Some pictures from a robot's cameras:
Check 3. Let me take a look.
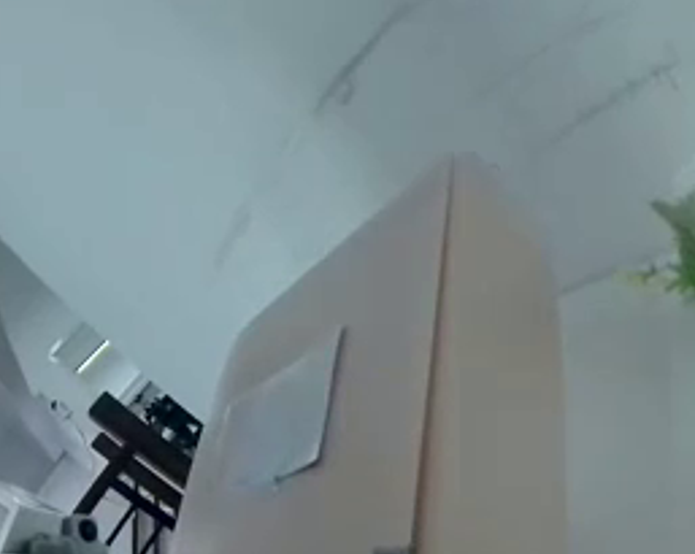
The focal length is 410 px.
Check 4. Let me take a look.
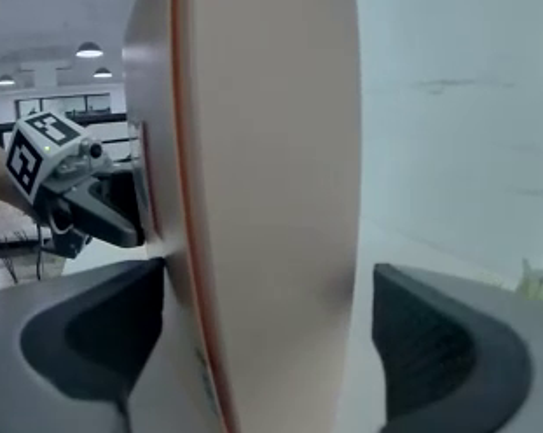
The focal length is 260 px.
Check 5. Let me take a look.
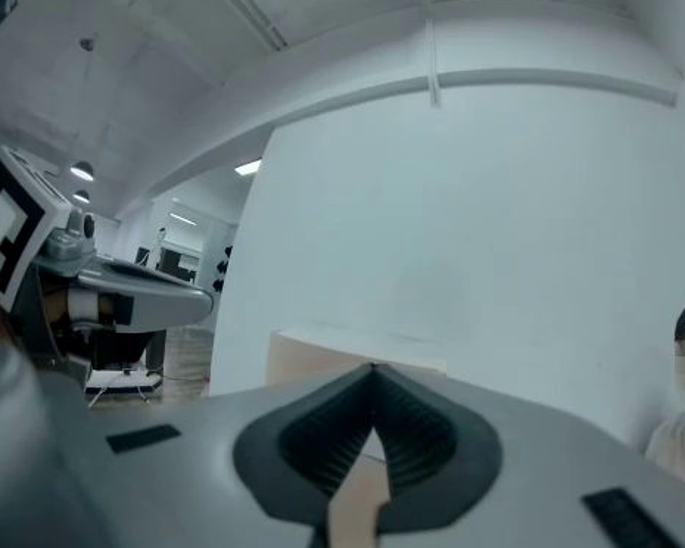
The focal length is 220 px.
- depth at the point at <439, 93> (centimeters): 74.5
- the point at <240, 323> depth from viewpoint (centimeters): 103.2
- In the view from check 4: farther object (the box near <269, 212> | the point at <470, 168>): point at <470, 168>
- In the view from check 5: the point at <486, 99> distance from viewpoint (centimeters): 64.0
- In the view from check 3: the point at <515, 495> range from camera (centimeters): 7.6
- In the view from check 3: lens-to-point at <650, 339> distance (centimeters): 24.8
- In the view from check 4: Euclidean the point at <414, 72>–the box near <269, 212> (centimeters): 47.3
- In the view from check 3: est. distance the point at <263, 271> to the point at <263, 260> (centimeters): 1.9
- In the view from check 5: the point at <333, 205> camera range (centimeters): 89.4
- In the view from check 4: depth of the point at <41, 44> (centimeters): 354.8
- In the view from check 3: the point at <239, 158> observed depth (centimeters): 50.6
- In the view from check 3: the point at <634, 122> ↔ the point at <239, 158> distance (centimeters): 40.9
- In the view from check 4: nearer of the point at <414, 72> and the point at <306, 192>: point at <306, 192>
